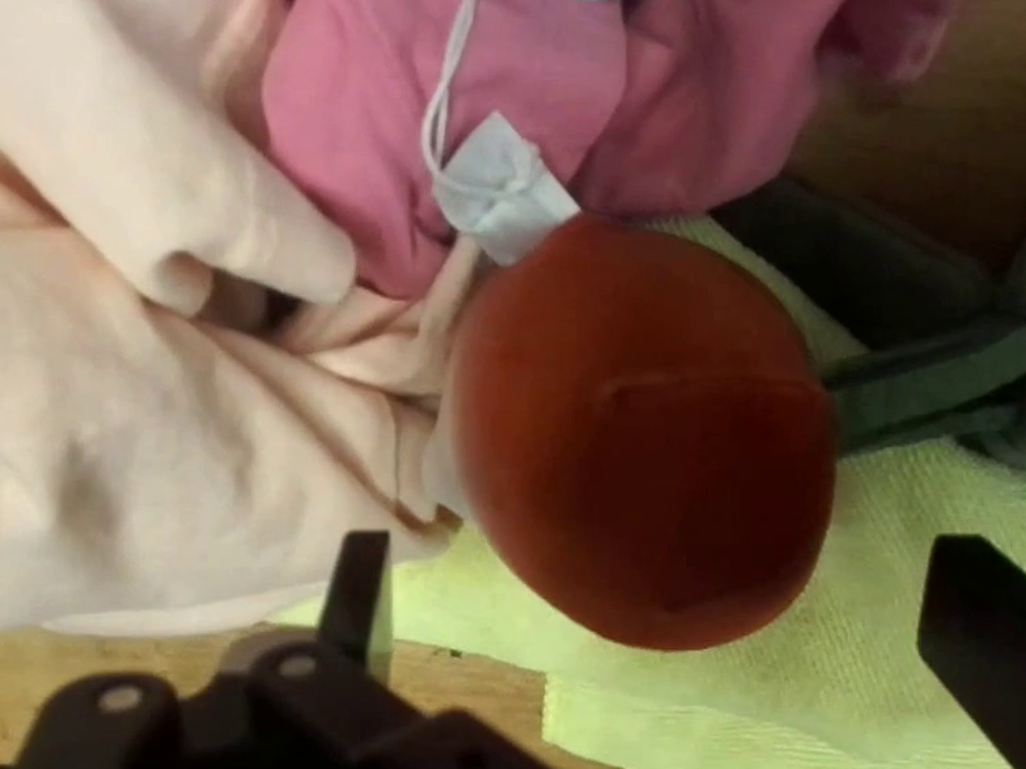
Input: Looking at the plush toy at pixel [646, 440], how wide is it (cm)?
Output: 6.7 centimetres
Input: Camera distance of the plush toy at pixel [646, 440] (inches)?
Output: 6.2 inches
